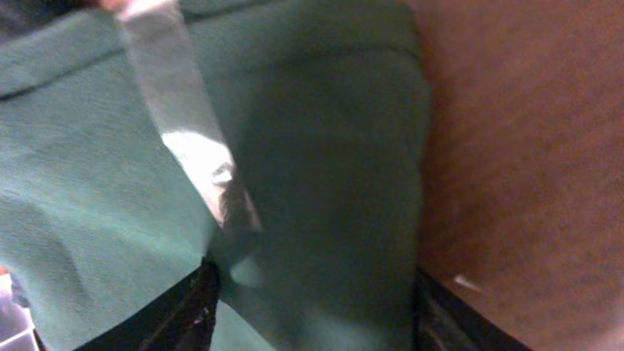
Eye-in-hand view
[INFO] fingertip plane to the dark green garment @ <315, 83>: 1.7 cm
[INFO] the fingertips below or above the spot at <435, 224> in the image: below
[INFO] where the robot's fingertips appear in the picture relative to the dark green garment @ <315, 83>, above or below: below
